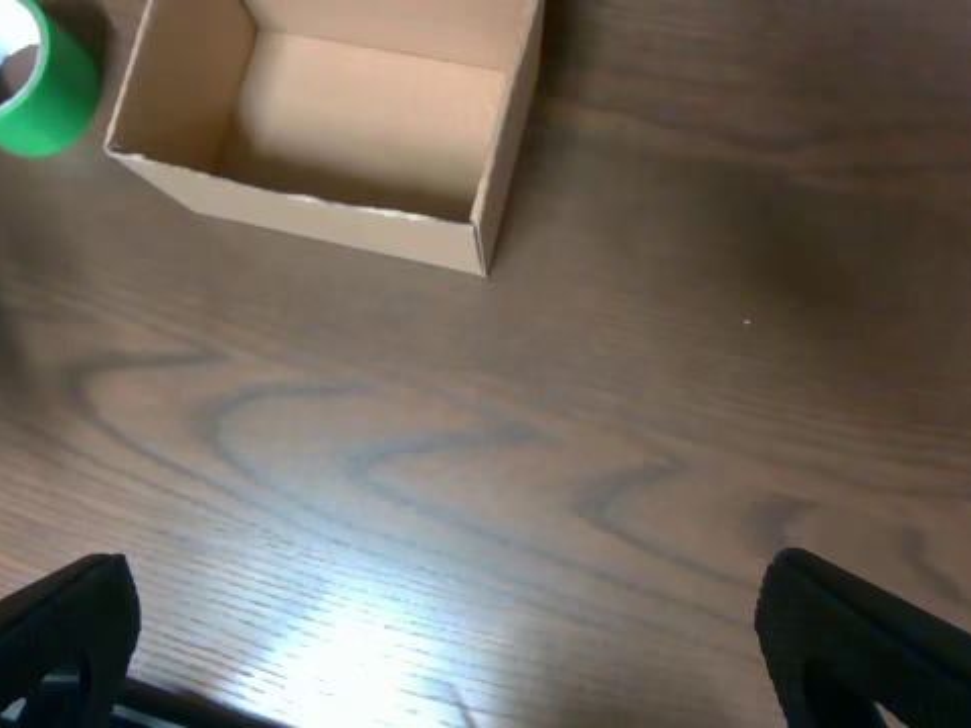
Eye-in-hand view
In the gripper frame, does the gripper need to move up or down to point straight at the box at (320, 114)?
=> up
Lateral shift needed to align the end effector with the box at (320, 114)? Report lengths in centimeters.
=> 8.1cm to the left
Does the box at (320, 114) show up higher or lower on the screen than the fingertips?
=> higher
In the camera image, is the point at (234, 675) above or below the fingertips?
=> below
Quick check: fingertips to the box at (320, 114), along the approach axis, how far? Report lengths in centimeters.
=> about 37.5cm
